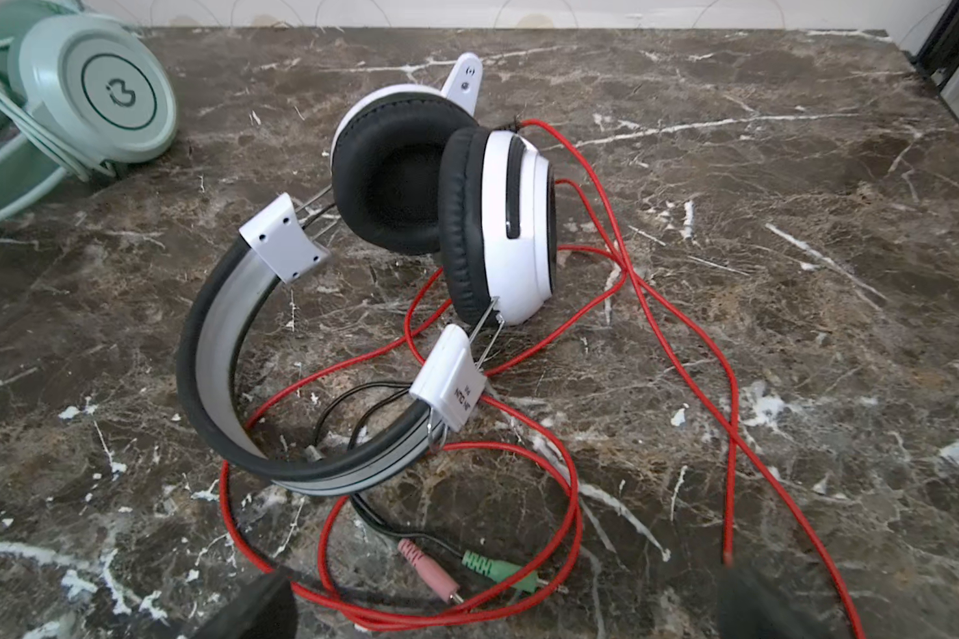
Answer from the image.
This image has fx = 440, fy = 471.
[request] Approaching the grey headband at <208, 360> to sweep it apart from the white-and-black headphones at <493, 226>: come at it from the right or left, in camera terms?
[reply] right
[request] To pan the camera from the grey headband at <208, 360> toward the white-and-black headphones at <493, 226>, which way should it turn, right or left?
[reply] right
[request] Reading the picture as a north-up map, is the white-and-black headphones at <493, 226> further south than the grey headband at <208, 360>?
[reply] no
